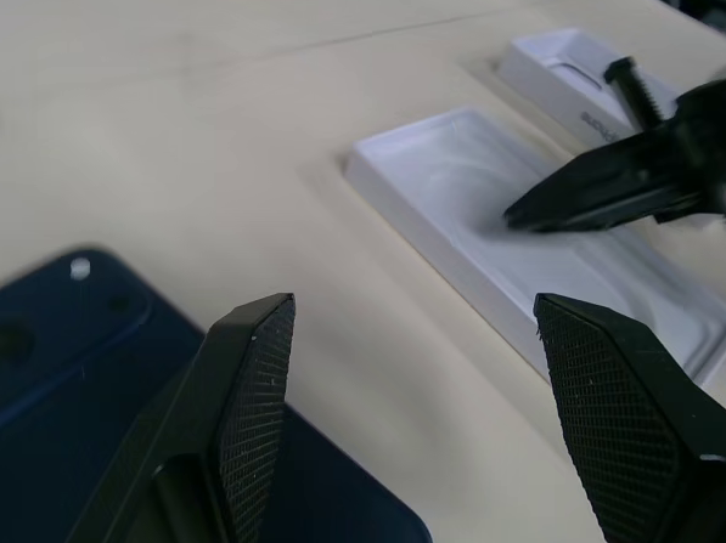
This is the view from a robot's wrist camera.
Between the point at (724, 214) and the point at (291, 196), the one closer to the camera is the point at (724, 214).
The distance from the camera to the point at (55, 290) is 0.158 m.
Of the point at (247, 443) and the point at (67, 265), the lower depth value goes to the point at (247, 443).
The straight-line distance between the point at (67, 265) and the point at (636, 397) is 0.171 m.
Relative to the camera, the point at (618, 532) sits at a depth of 0.069 m.
The point at (636, 397) sits 0.066 m from the camera.
